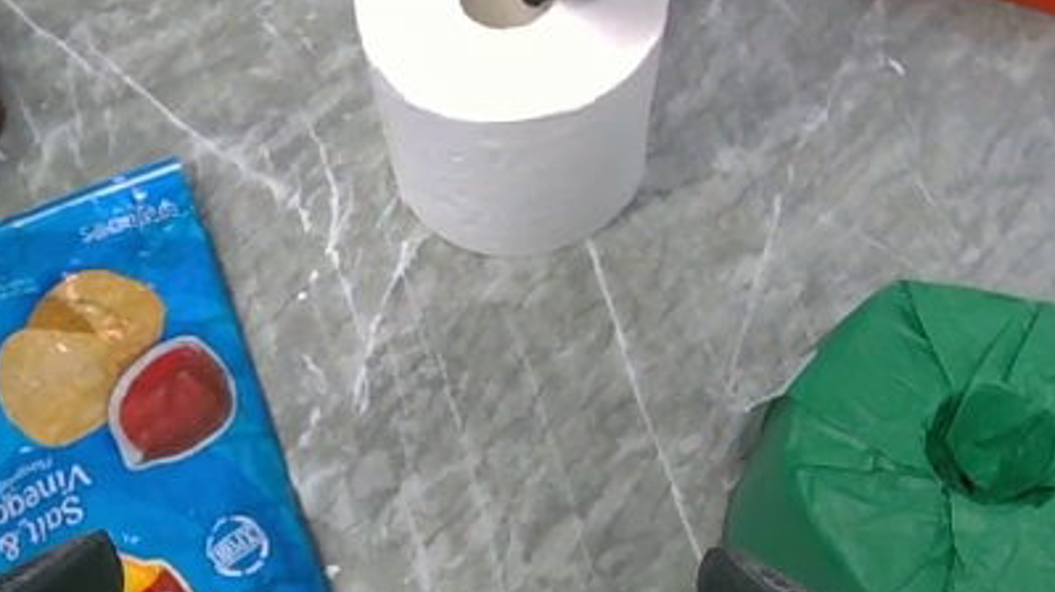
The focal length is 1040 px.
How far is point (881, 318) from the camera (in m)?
0.310
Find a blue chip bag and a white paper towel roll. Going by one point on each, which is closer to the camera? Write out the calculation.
Blue chip bag: pixel (43, 379), depth ≈ 42.9 cm
White paper towel roll: pixel (514, 107), depth ≈ 35.3 cm
Depths: 35.3 < 42.9
Answer: white paper towel roll
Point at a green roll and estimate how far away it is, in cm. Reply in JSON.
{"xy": [966, 477], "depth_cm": 31.8}
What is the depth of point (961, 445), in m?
0.306
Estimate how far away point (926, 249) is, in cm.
42.8
